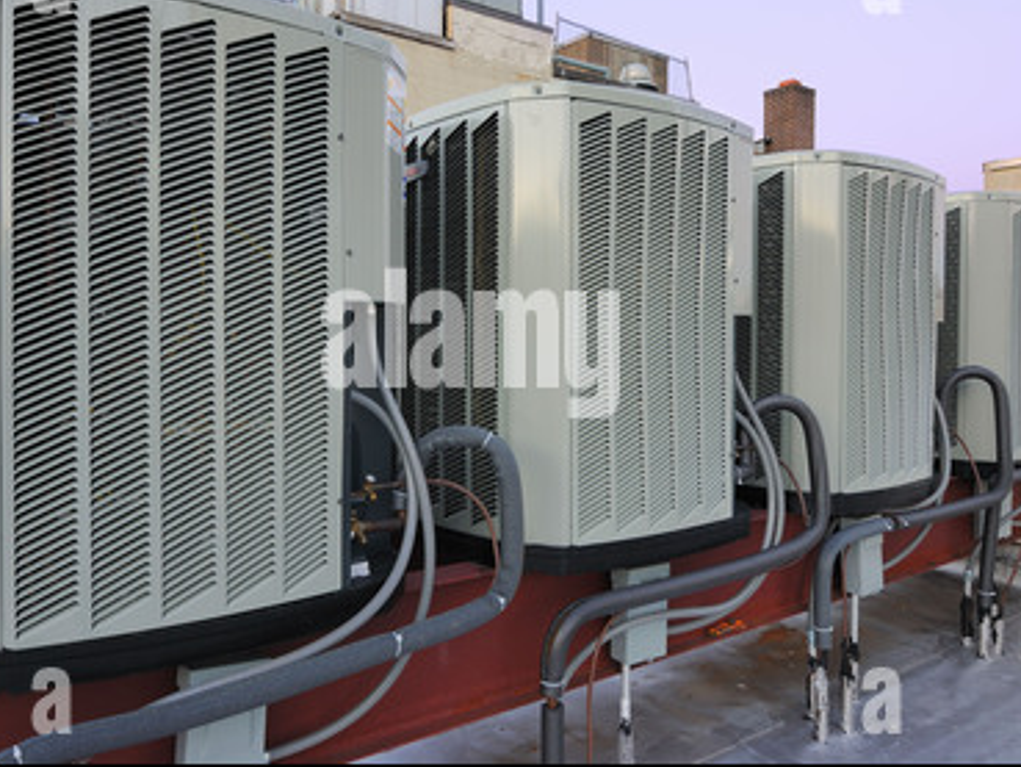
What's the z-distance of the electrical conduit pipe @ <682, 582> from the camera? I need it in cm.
Around 197.9cm
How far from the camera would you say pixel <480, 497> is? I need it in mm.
Around 1964mm
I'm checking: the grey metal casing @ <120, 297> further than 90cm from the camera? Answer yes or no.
Yes
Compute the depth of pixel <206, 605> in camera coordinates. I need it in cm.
Around 135.2cm
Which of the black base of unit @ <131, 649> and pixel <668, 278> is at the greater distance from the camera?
Pixel <668, 278>
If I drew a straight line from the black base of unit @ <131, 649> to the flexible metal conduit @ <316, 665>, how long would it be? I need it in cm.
Around 27.4cm
